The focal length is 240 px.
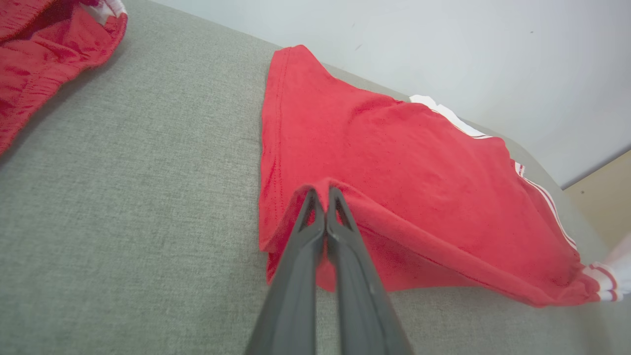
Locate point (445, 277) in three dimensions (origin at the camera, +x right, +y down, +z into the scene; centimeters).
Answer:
(10.5, 7.5, 19.2)

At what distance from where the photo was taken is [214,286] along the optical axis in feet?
0.431

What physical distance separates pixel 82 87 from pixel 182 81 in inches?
2.80

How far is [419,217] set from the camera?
229mm

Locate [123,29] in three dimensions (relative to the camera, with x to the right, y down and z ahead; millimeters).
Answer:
(-163, -132, 189)

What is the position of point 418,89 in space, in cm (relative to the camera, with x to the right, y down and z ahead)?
(27.0, -26.1, 63.2)

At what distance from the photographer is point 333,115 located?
26.3cm

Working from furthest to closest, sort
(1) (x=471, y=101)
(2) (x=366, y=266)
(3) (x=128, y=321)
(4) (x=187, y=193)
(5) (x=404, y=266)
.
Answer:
1. (1) (x=471, y=101)
2. (5) (x=404, y=266)
3. (4) (x=187, y=193)
4. (3) (x=128, y=321)
5. (2) (x=366, y=266)

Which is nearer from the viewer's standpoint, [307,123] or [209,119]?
[209,119]

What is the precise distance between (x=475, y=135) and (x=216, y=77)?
1.384ft

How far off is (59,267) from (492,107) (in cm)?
92.4

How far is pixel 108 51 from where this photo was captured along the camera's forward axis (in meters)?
0.177

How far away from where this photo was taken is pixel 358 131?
27.0cm

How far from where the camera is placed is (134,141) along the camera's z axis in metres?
0.156

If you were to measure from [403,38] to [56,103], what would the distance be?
601mm

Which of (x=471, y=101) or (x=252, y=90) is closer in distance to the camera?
(x=252, y=90)

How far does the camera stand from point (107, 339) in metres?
0.104

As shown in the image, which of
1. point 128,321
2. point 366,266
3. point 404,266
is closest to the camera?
point 366,266

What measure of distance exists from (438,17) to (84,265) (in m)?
0.679

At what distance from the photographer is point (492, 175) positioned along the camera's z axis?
338 mm

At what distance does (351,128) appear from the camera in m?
0.268

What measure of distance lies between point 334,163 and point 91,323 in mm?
189

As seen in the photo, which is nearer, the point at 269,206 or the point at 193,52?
the point at 269,206
